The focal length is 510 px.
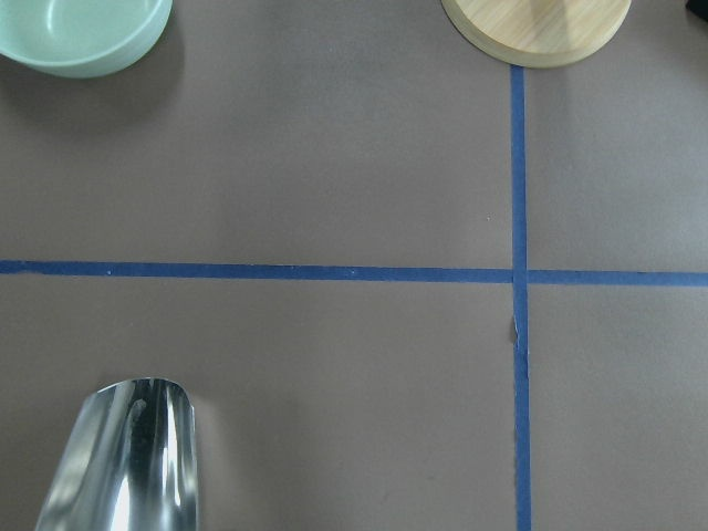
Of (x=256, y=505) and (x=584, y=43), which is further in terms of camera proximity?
(x=584, y=43)

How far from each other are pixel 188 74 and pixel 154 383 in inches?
8.67

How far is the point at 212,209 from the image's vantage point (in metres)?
0.362

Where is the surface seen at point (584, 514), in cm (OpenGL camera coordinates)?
(15.6, -17.1, -34.7)

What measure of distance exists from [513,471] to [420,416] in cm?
7.3

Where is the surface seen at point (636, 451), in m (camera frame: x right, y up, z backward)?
(0.194, -0.130, -0.353)

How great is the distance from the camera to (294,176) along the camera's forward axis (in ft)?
1.202

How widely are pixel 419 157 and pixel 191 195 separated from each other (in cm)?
16.5

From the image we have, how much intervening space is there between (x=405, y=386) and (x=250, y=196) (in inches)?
6.78

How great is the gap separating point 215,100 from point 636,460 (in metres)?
0.391

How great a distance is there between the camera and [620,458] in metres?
0.352

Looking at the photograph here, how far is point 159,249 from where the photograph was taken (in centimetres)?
35.8

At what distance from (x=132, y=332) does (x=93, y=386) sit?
0.044m

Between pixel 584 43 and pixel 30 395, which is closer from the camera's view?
pixel 30 395

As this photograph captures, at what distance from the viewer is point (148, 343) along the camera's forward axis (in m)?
0.351

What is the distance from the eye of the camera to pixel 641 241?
369mm

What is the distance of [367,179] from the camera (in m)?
0.368

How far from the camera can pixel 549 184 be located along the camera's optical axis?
372 millimetres

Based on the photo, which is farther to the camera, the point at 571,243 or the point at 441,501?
the point at 571,243

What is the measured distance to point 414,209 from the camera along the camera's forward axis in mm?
367

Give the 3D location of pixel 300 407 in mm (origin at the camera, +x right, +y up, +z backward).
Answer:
(-38, -98, -349)
